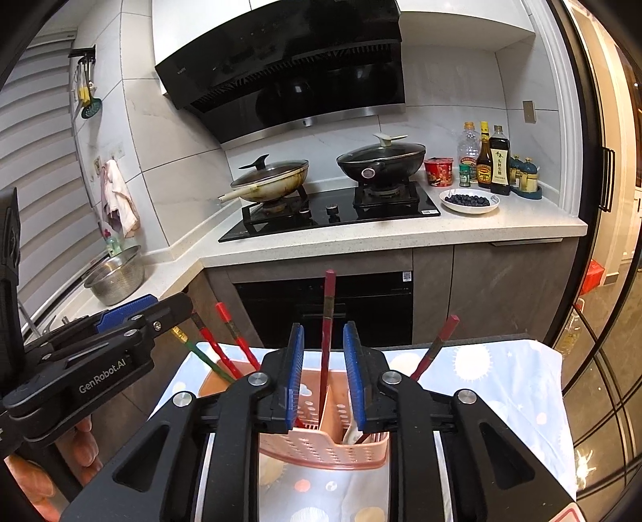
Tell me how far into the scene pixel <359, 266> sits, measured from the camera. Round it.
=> about 70 cm
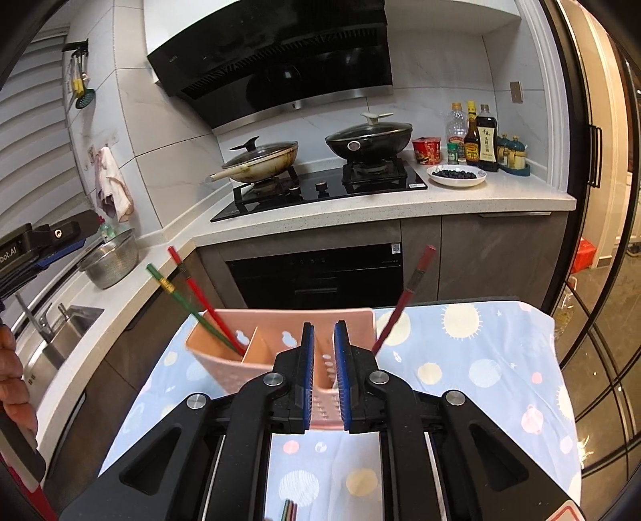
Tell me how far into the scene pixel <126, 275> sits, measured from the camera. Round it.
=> about 66 cm
